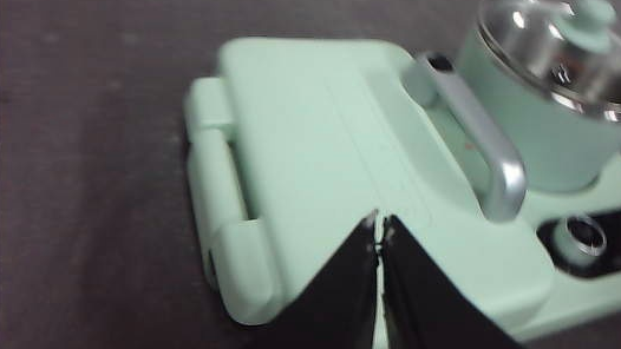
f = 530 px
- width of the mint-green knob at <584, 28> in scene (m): 0.04
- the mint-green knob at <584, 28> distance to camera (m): 0.41
